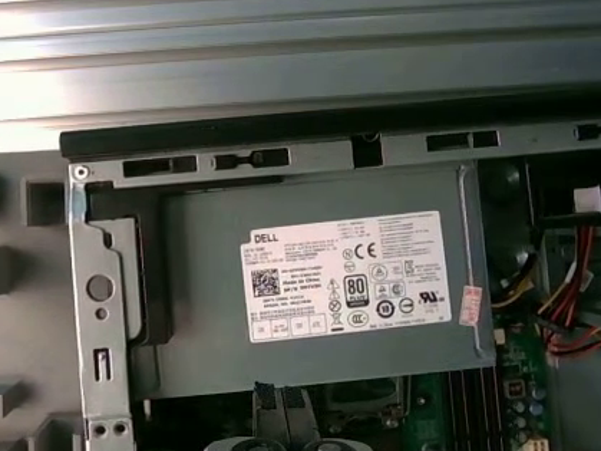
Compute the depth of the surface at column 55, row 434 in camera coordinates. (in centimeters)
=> Looks like 34.6 centimeters.
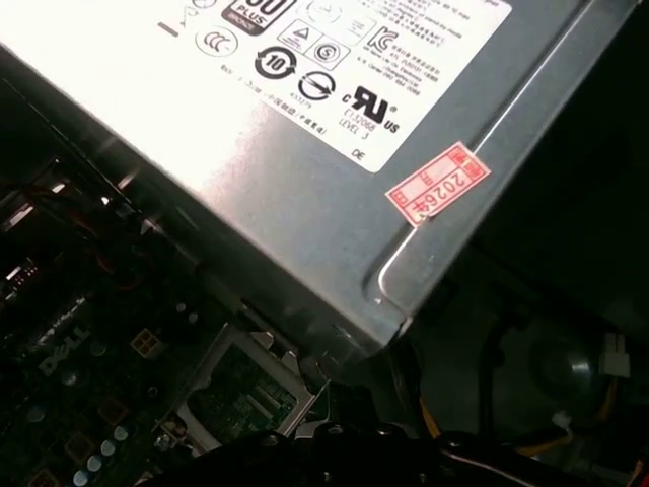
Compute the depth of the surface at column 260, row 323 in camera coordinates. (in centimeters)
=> Looks like 19.3 centimeters.
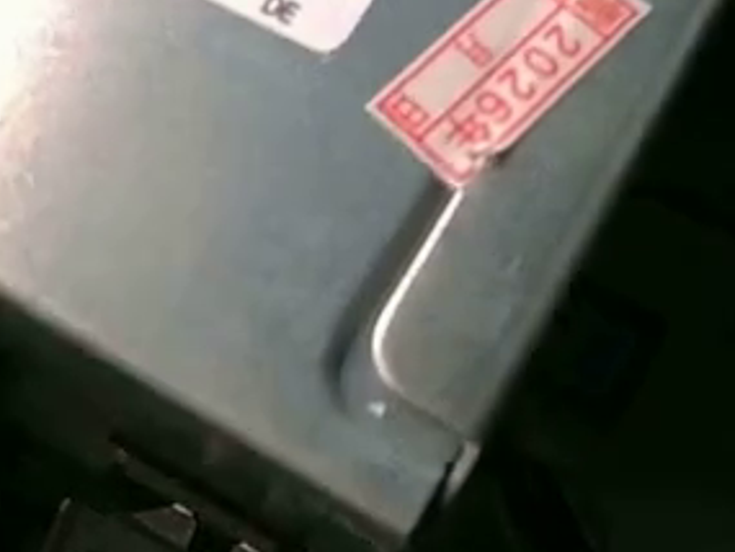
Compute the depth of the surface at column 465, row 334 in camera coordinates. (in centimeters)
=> Looks like 4.9 centimeters.
